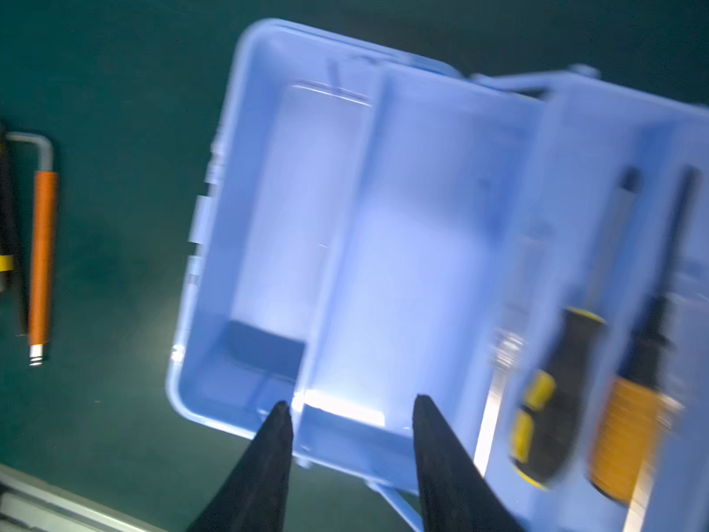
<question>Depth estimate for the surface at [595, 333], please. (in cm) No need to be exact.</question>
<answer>The surface at [595, 333] has a depth from the camera of 15 cm.</answer>
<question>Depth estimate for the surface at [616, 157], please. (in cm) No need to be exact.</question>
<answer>The surface at [616, 157] has a depth from the camera of 16 cm.</answer>
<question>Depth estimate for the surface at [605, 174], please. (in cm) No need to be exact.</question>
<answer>The surface at [605, 174] has a depth from the camera of 16 cm.</answer>
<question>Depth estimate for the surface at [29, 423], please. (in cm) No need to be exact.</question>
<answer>The surface at [29, 423] has a depth from the camera of 30 cm.</answer>
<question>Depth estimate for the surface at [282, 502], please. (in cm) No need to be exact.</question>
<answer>The surface at [282, 502] has a depth from the camera of 9 cm.</answer>
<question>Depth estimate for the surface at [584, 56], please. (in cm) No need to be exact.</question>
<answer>The surface at [584, 56] has a depth from the camera of 25 cm.</answer>
